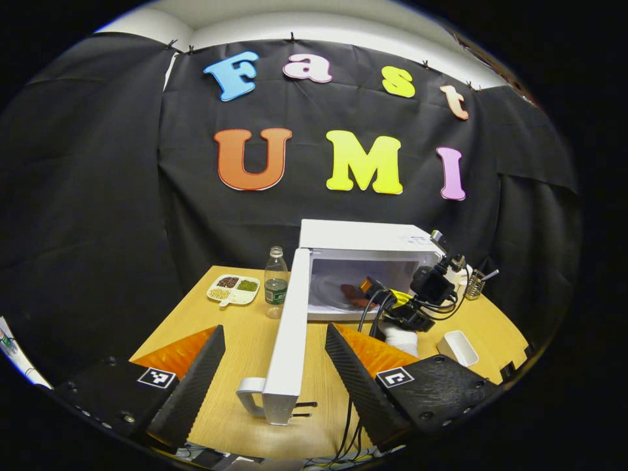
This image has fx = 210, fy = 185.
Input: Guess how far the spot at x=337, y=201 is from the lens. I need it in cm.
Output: It's 84.7 cm away.
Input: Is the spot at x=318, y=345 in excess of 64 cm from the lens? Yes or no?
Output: no
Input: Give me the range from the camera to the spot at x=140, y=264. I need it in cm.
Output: Around 62.6 cm.
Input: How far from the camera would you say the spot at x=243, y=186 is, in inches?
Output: Maybe 30.2 in.
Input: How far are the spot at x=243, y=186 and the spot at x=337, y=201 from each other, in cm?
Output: Just about 38.5 cm.
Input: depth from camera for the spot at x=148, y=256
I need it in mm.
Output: About 663 mm.
